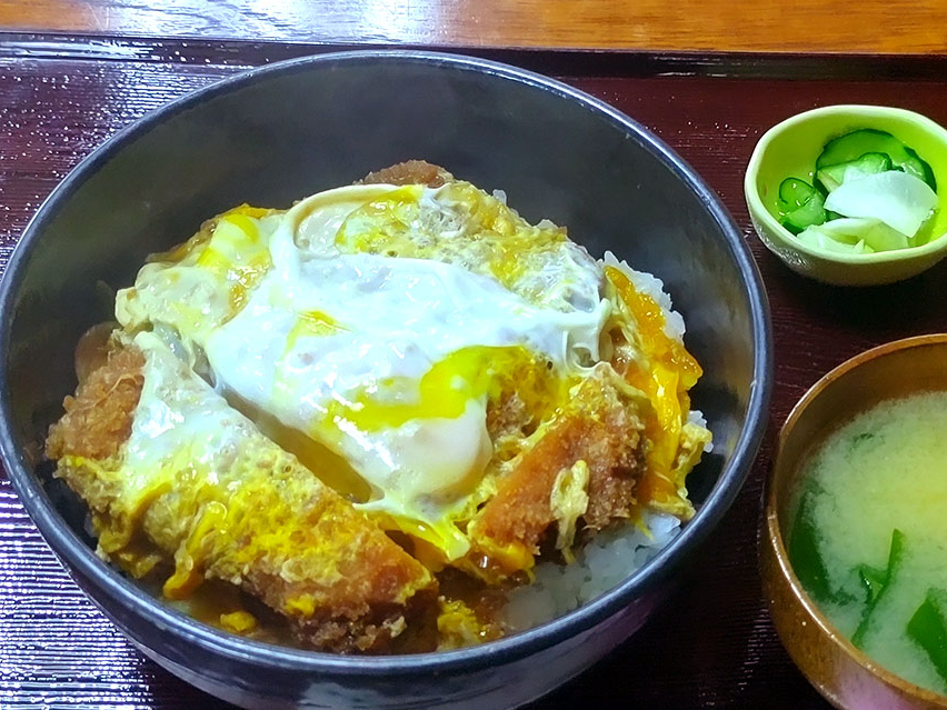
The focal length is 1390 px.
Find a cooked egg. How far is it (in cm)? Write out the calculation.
Location: (386, 330)
Opposite edges: (121, 295), (594, 362)
Apparent size = sqrt((594 - 121)^2 + (362 - 295)^2) = 478 px
Real size: about 11.1 cm
Distance = focal length * real size / apparent size = 1390 * 11.1 / 478 = 32.3 cm
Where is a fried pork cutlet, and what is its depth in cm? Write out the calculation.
Location: (227, 505)
Opposite edges: (69, 398), (406, 628)
Apparent size = sqrt((406 - 69)^2 + (628 - 398)^2) = 408 px
Real size: about 8.7 cm
Distance = focal length * real size / apparent size = 1390 * 8.7 / 408 = 29.6 cm
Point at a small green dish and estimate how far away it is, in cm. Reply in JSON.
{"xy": [806, 149], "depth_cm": 41.3}
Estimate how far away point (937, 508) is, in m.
0.333
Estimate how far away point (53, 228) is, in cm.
31.7
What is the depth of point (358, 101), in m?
0.361
